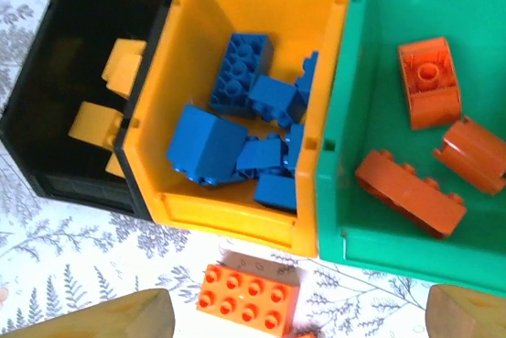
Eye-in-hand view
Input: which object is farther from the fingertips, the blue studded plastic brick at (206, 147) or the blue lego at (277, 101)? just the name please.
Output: blue lego
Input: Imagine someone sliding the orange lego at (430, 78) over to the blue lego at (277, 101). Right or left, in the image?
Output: left
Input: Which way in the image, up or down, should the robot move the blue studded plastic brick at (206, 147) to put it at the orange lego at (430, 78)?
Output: up
